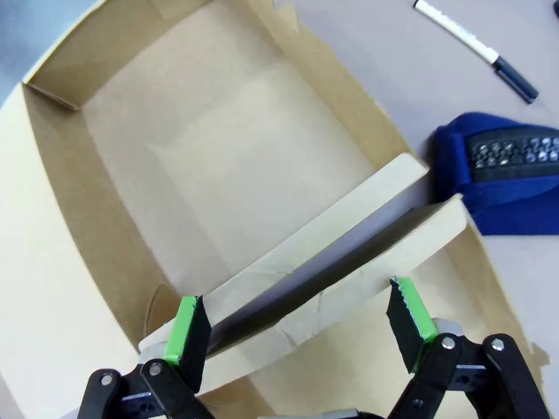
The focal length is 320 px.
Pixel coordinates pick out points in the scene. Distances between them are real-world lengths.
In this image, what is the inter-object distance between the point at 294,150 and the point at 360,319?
13.9 cm

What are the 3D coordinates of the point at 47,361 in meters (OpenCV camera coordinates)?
(-0.163, 0.107, 0.165)

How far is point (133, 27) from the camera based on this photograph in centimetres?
23.0

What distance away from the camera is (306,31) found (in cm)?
17.0

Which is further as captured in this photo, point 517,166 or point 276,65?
point 276,65

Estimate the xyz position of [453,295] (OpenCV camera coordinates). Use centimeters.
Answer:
(13.8, 6.8, 22.3)

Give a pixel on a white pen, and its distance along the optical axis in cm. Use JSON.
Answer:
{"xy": [473, 48], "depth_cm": 23.1}

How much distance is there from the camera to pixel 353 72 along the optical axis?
9.65 inches

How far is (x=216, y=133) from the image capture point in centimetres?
25.2

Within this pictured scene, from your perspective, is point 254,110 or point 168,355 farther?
point 254,110

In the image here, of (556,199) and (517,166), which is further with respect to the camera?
(556,199)

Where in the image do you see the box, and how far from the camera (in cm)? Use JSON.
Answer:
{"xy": [197, 146], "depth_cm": 25.4}

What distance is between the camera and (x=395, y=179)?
152 mm

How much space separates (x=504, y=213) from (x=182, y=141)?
26.9 centimetres

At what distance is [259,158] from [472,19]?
0.254 m

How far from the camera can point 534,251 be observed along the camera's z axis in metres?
0.216

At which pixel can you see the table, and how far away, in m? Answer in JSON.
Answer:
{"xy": [366, 57], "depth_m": 0.245}

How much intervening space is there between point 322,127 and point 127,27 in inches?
7.53

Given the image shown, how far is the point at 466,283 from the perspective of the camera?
21.6cm

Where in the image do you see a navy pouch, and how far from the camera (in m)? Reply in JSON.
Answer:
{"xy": [505, 177], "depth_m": 0.154}

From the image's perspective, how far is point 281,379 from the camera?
0.232 m
